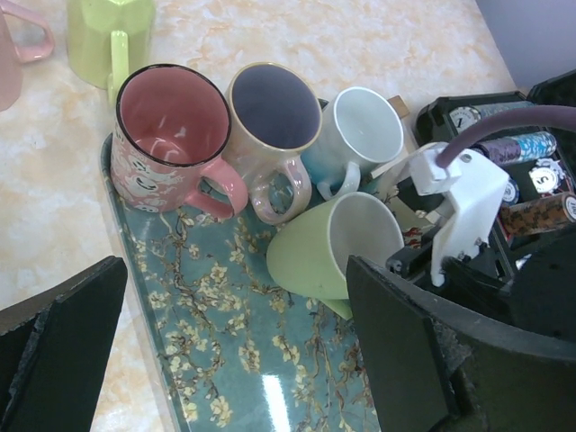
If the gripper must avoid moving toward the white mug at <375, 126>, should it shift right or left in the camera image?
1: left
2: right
1

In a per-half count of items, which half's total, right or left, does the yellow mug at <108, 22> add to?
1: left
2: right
1

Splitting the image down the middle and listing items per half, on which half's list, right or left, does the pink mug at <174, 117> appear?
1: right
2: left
2

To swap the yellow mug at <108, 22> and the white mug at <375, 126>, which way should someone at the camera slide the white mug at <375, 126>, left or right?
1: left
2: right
1

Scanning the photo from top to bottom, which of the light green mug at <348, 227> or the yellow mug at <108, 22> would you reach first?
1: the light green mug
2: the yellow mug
2

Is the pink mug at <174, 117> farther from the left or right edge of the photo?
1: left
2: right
2

